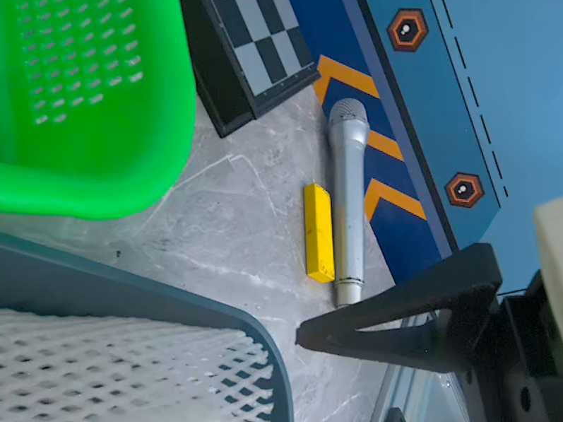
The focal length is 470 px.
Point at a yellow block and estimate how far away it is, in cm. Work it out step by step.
Position in the image: (316, 199)
Opposite edges: (316, 184), (321, 282)
Size in pixels = √((321 − 316)² + (282 − 184)²) = 98 px
Real size ≈ 9.5 cm
Distance = focal length × real size ÷ size in pixels = 470 × 9.5 ÷ 98 = 45.6 cm
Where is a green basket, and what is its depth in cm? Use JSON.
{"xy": [20, 104], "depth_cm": 24.2}
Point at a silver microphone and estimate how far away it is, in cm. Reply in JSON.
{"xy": [350, 129], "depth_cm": 52.8}
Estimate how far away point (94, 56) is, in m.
0.226
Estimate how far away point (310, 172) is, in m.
0.508
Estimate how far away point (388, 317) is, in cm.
19.5
